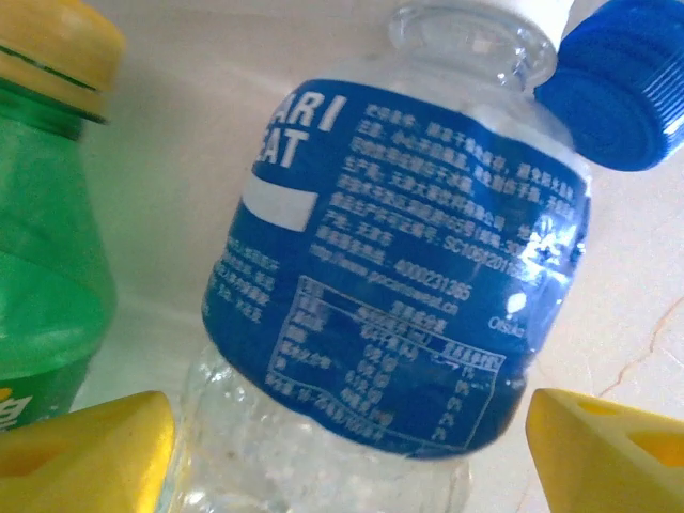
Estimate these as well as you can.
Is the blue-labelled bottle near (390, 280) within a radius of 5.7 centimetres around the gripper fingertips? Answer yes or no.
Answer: Yes.
